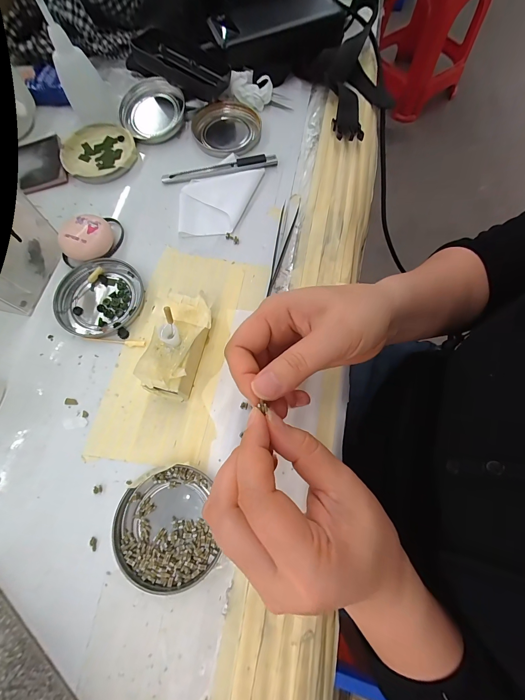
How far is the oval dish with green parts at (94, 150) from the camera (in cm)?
33.3
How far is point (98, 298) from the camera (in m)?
0.271
